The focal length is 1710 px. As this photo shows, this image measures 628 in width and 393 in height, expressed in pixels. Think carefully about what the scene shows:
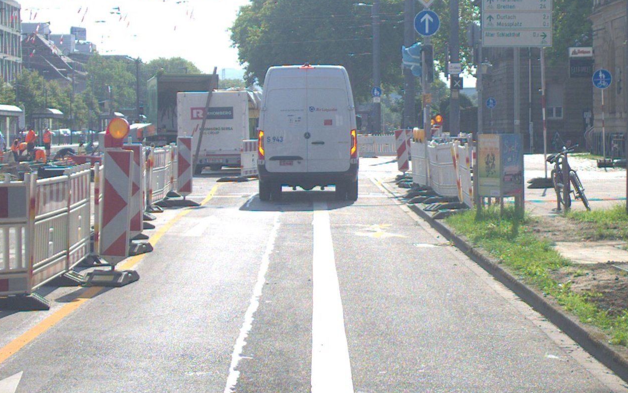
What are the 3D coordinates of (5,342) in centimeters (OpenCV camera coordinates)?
(-213, 100, 1184)

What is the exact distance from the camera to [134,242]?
1664cm

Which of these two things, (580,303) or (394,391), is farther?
(580,303)

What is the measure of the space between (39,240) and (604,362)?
5.06 metres

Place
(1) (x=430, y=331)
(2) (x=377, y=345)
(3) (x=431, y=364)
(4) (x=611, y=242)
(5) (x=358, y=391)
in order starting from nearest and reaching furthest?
(5) (x=358, y=391) → (3) (x=431, y=364) → (2) (x=377, y=345) → (1) (x=430, y=331) → (4) (x=611, y=242)

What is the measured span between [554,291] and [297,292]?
8.03 feet

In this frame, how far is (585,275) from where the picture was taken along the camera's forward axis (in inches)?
624

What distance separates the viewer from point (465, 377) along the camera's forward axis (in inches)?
412

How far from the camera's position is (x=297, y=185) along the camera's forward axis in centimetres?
3321

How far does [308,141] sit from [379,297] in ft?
57.8

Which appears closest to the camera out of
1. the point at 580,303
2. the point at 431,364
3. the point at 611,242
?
the point at 431,364

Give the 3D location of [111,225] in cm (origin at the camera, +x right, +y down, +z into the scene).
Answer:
(-219, 32, 1854)

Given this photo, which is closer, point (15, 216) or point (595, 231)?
point (15, 216)

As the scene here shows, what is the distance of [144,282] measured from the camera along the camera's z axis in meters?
16.5

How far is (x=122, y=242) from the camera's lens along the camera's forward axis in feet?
54.6

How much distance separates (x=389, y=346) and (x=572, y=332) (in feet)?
5.77

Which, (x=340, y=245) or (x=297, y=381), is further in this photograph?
(x=340, y=245)

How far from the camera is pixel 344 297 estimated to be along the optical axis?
15156mm

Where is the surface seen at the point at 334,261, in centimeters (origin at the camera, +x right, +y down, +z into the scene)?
(23, 71, 1894)

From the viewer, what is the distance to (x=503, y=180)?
958 inches

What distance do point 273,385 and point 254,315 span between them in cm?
361

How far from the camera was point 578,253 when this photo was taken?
18.5 metres

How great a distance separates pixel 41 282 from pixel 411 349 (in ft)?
12.5
